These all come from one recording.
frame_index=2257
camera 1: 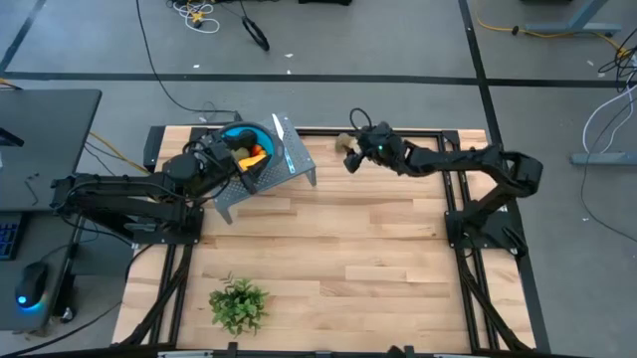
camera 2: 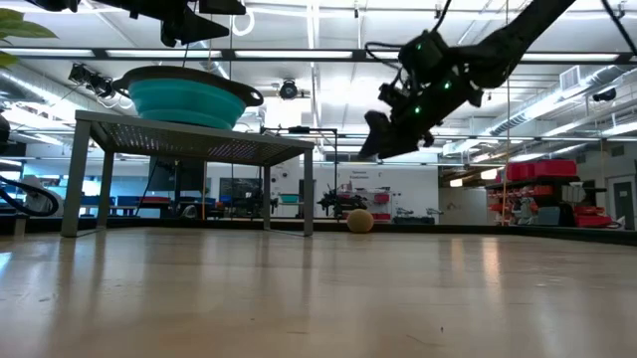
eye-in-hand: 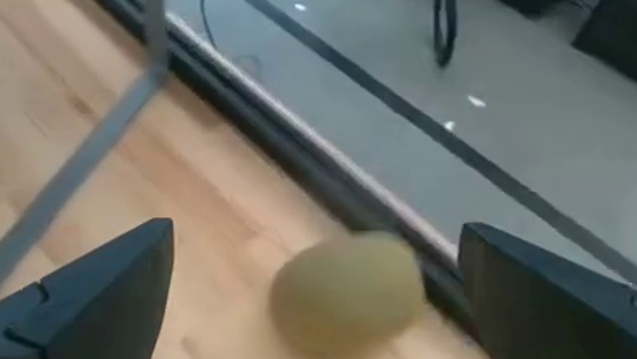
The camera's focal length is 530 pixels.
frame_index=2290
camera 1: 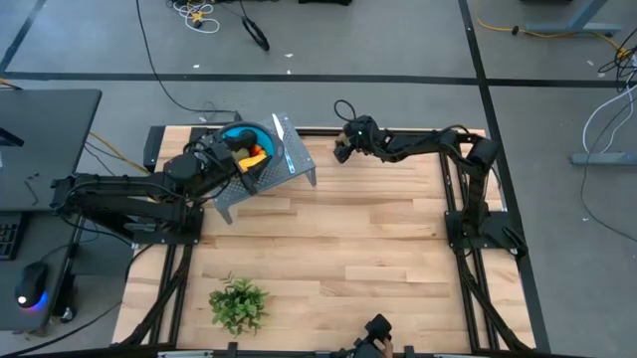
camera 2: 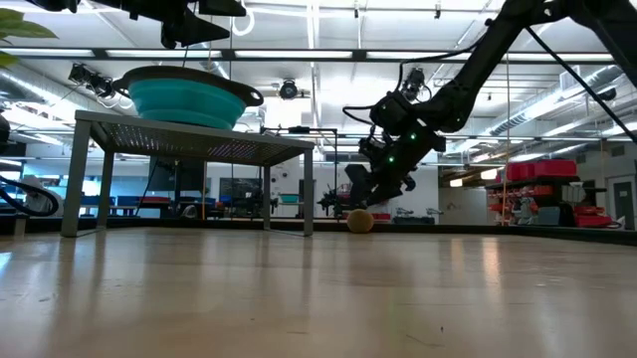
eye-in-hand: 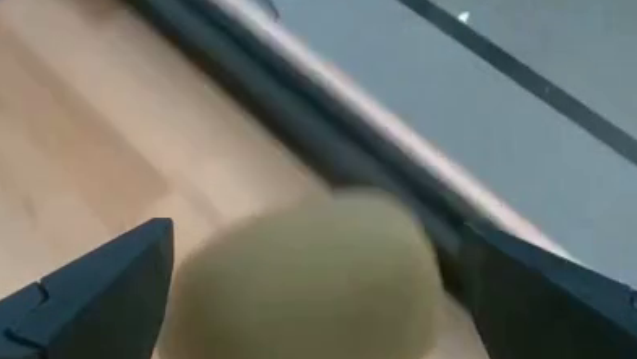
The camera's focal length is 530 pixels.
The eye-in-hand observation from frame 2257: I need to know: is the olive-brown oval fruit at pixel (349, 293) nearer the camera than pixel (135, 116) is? yes
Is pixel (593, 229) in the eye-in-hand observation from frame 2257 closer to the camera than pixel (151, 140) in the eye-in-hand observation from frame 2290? no
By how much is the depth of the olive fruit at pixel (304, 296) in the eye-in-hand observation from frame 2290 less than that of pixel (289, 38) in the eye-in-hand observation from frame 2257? 171.5cm
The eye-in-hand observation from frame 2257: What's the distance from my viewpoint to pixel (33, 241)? 26.0cm
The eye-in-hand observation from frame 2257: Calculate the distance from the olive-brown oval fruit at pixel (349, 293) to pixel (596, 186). 163.8cm
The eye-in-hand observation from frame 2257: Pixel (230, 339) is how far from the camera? 25.1cm
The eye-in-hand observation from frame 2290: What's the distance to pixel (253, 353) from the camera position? 11.2cm
